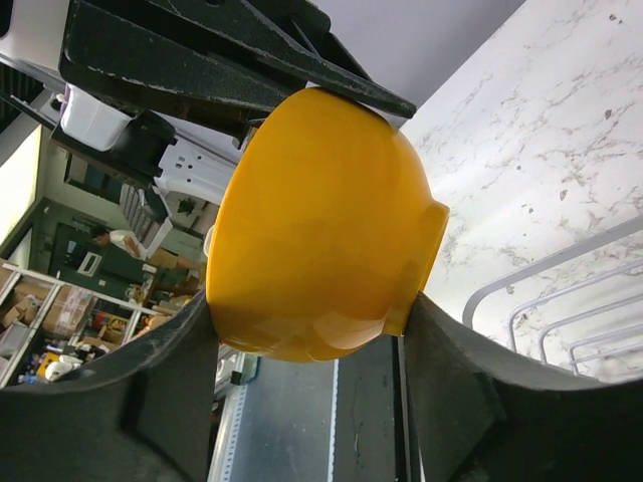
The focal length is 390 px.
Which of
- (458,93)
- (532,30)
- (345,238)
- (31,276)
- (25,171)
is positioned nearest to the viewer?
(345,238)

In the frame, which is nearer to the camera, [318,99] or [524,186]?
[318,99]

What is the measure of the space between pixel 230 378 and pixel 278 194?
868 millimetres

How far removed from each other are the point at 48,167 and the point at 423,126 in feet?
17.257

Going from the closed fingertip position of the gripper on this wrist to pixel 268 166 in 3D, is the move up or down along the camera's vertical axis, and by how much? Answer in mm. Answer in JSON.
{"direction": "up", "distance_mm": 43}

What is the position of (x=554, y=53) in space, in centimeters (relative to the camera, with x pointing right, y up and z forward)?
(27.9, 22.4, 46.2)

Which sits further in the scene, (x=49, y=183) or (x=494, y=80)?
(x=49, y=183)

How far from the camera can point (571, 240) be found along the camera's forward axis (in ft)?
1.149

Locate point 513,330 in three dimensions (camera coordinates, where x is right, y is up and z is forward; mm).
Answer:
(181, -83, 363)

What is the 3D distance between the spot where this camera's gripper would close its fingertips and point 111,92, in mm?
116

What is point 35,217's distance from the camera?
180.65 inches

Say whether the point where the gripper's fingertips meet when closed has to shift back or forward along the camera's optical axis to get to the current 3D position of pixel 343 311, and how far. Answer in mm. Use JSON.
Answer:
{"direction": "back", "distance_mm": 26}

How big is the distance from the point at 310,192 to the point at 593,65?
0.441 meters

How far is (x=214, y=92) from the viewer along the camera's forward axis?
145 mm

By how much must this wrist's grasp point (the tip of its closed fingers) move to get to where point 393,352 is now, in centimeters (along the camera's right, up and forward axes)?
(9.5, -12.0, 34.7)

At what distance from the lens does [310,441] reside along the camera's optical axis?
0.566m

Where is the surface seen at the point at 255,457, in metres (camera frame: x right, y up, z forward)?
(-0.114, -0.383, 0.693)

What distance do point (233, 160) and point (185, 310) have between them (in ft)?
2.694

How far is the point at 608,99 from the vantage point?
37.5 centimetres

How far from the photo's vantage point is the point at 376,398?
485 millimetres

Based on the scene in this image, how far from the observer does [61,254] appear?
4.712 m

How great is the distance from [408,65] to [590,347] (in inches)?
22.62

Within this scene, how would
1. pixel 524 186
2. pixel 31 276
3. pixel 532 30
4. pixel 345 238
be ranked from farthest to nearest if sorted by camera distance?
1. pixel 31 276
2. pixel 532 30
3. pixel 524 186
4. pixel 345 238

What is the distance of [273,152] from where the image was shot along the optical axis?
0.389ft

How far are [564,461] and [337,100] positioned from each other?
11.5 centimetres

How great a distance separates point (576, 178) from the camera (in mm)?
371

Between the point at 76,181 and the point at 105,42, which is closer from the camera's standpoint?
the point at 105,42
